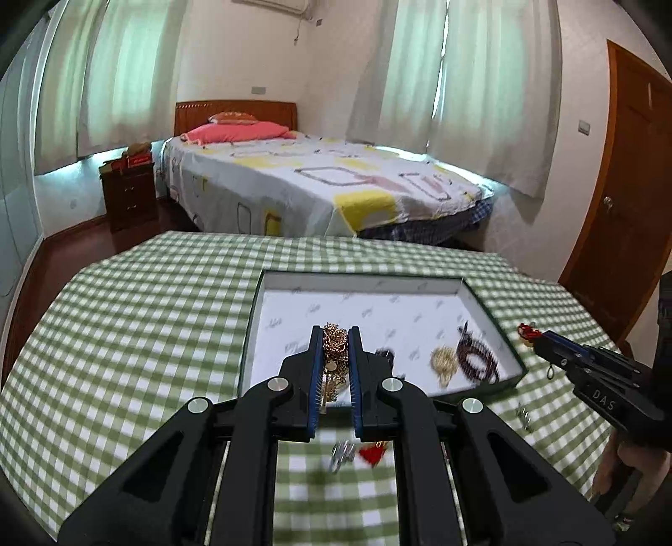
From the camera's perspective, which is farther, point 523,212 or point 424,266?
point 523,212

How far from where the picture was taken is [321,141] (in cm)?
203.7

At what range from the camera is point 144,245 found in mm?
474

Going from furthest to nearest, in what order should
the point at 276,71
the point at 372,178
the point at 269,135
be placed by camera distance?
the point at 276,71, the point at 269,135, the point at 372,178

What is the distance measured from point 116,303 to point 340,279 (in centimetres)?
36.0

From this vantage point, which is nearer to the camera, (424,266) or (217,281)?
(217,281)

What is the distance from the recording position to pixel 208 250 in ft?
1.47

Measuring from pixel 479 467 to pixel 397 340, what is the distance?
0.947 ft

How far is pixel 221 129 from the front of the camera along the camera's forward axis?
1676mm

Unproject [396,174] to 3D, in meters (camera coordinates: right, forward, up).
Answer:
(0.259, 1.047, 0.416)

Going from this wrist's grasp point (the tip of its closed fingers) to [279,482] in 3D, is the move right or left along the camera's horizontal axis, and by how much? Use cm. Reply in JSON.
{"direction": "left", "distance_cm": 4.7}

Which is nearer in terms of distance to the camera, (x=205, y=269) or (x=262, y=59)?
(x=205, y=269)

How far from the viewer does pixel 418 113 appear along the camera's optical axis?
1.57 metres

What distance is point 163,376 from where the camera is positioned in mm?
221

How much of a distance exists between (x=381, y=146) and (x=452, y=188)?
92.4 centimetres

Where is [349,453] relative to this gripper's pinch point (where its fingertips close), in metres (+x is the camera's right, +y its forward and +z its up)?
(0.012, 0.061, -0.129)

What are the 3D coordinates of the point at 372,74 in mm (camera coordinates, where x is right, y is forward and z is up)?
(297, 1671, 1617)

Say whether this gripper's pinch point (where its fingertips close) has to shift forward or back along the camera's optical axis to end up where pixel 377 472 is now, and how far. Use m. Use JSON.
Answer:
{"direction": "forward", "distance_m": 0.046}

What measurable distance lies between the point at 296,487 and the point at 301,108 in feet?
10.05

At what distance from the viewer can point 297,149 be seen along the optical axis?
1361mm

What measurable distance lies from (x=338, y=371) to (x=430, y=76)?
2.05m

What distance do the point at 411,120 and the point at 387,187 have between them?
4.159 ft

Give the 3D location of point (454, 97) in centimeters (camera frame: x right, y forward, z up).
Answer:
(81.3, 135.9, 120.0)

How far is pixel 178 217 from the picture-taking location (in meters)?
1.75

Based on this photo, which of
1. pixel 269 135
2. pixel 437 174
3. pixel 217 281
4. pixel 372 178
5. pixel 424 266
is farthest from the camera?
pixel 269 135

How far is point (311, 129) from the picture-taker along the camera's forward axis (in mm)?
2474

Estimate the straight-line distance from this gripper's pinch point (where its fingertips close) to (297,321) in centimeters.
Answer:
20.7
